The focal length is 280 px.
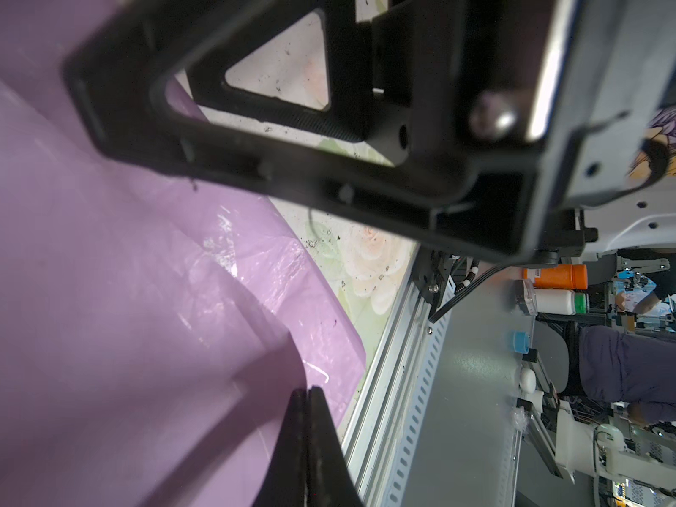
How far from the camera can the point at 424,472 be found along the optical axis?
0.37 meters

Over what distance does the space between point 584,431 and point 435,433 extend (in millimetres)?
693

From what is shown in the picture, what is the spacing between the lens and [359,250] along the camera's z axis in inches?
11.51

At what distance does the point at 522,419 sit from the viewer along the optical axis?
0.63m

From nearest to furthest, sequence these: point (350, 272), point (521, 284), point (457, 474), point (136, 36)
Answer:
point (136, 36) → point (350, 272) → point (457, 474) → point (521, 284)

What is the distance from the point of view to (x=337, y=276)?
0.874ft

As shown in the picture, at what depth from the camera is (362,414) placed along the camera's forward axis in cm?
28.8

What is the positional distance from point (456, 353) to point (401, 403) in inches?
6.08

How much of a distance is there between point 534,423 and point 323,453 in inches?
30.86

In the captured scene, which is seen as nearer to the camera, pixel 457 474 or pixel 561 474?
pixel 457 474

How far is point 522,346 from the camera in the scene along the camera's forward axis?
660 millimetres

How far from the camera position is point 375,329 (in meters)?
0.31

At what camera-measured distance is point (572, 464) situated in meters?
0.81

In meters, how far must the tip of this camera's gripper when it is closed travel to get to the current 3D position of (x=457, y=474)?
0.46

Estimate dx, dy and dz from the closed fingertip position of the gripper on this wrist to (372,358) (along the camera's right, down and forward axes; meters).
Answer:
(0.044, 0.053, 0.208)

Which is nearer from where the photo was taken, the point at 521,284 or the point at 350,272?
the point at 350,272

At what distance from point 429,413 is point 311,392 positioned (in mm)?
351

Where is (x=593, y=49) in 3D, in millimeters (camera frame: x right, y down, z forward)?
(35, -26, 42)

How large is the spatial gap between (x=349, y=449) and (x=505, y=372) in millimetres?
463

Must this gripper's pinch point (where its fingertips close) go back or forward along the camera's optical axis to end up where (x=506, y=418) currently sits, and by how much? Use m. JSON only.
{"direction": "forward", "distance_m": 0.507}

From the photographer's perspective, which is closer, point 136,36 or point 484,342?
point 136,36

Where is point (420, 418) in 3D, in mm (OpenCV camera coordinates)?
(98, 187, 367)

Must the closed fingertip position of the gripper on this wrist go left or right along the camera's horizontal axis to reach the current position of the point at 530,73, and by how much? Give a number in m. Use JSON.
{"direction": "right", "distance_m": 0.038}

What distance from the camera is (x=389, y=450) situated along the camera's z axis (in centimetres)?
31.9

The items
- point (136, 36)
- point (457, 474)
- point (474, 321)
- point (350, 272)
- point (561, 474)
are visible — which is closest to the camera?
point (136, 36)

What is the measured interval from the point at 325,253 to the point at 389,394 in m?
0.17

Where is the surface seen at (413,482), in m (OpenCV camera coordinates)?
(0.085, 0.247, 0.349)
